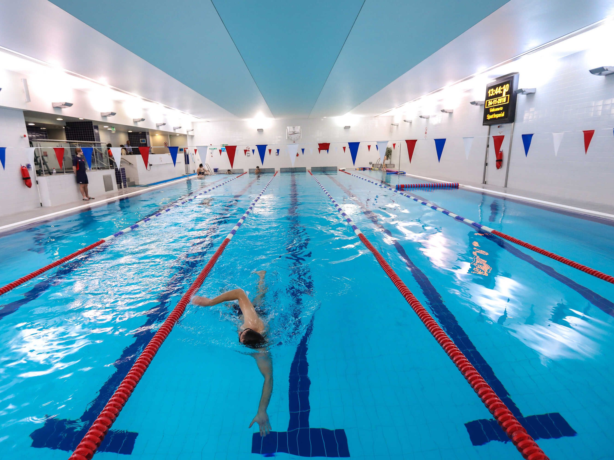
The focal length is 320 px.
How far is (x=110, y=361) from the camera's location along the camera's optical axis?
247 centimetres

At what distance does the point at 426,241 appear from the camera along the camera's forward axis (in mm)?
5300

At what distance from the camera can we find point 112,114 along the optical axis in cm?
1140

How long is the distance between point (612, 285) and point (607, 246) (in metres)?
1.41

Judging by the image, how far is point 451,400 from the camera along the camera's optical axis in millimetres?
2053

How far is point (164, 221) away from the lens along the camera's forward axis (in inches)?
268

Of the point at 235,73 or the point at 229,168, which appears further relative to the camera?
the point at 229,168

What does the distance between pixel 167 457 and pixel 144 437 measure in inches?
8.5

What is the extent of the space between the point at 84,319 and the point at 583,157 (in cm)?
972

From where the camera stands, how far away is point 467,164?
39.8 ft

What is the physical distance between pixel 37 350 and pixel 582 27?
30.2 feet

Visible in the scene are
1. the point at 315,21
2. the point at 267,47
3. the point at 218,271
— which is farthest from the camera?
the point at 267,47

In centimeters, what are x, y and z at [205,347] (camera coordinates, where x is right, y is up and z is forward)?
(-84, -98, 264)

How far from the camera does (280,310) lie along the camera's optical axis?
3222 millimetres

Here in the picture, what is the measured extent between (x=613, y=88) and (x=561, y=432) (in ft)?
26.1

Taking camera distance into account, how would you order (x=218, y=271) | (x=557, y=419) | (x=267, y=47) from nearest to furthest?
(x=557, y=419), (x=218, y=271), (x=267, y=47)

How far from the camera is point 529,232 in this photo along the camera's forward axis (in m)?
5.46

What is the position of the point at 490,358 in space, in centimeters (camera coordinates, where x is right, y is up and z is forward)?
(135, -95, 245)

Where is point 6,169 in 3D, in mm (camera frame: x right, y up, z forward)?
(-7136, 1430, 7320)

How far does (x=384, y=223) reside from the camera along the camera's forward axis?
6490 mm

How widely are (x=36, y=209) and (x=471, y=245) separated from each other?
9934 millimetres

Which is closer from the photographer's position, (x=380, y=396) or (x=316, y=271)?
(x=380, y=396)

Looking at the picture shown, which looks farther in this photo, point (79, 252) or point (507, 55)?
point (507, 55)
